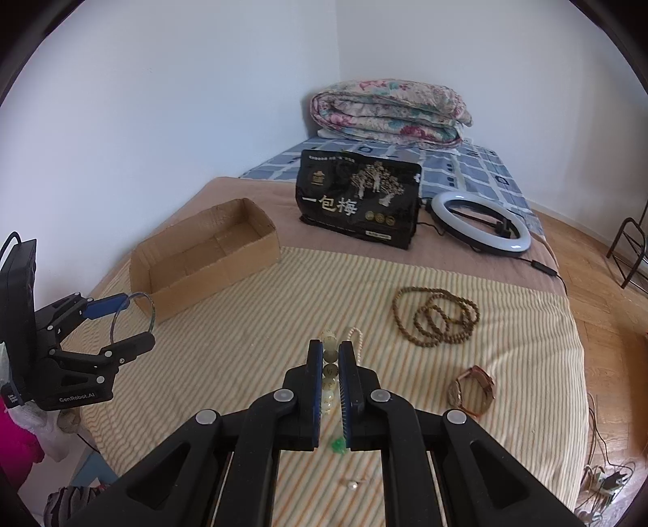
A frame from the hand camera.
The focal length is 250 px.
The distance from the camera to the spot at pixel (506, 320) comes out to 30.0 cm.
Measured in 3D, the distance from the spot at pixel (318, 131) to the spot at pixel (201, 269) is 107.8 cm.
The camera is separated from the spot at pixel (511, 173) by 117.4 cm.
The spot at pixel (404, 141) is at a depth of 98.0 cm.
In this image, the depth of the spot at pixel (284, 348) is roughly 30.5 cm.
